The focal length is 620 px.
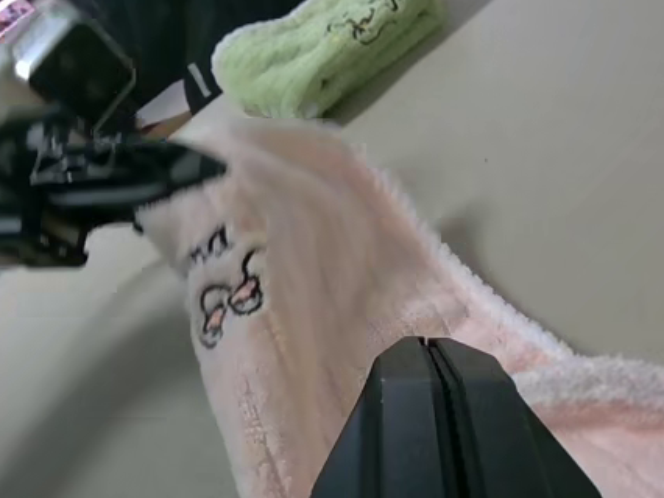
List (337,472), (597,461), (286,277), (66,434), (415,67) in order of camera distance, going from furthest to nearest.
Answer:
(415,67) > (66,434) > (286,277) > (597,461) > (337,472)

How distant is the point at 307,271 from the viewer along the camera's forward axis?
0.224m

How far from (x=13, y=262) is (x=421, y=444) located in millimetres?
242

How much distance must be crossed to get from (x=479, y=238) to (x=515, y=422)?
0.184 meters

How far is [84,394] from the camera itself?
319 mm

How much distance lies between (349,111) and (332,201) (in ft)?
0.620

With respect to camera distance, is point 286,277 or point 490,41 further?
point 490,41

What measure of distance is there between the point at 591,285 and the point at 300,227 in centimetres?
10.5

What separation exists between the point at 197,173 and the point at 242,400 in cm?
9.2

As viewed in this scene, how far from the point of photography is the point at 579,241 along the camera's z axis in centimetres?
21.8

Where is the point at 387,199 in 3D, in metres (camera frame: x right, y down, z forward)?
(0.023, -0.020, 0.253)

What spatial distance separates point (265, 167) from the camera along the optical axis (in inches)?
9.59

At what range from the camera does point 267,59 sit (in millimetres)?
445

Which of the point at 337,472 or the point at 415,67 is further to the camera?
the point at 415,67

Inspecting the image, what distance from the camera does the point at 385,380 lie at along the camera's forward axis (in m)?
0.076

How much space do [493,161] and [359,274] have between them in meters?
0.095

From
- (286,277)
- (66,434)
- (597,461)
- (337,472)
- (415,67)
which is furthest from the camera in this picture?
(415,67)

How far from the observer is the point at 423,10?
0.447 metres

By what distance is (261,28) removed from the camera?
50.3 centimetres

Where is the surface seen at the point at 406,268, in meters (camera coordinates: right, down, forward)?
(0.029, 0.008, 0.238)

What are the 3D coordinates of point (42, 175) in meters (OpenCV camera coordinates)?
(-0.110, -0.028, 0.242)

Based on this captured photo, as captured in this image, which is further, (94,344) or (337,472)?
(94,344)

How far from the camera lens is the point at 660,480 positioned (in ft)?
0.432
